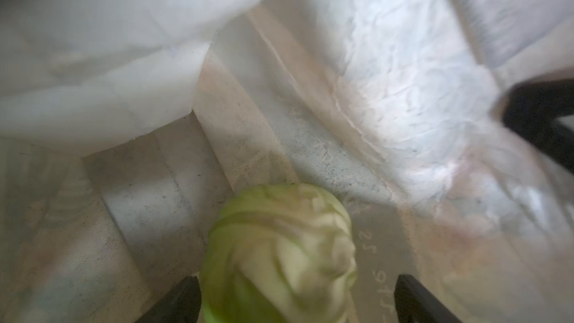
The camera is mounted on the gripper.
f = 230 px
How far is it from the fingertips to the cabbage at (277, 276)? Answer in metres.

My estimate: 0.011 metres.

